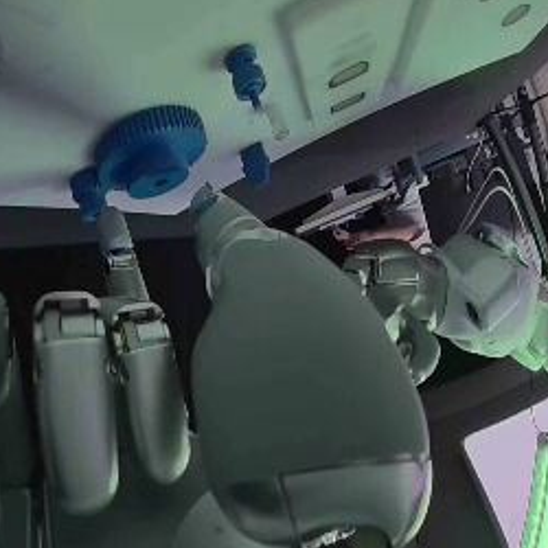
Pixel 38,187 and pixel 38,31: distance?
a: 5.9 cm b: 16.1 cm c: 9.7 cm
Answer:
c
Give me the range from the camera to pixel 38,31.
a: 11.0 cm b: 5.3 cm
Answer:
b
Has pixel 174,66 got more than 6 cm of space between it and the camera?
a: No b: Yes
Answer:
b
distance camera pixel 288,49
a: 5.9 cm b: 2.9 cm c: 12.1 cm d: 1.4 cm
Answer:
c
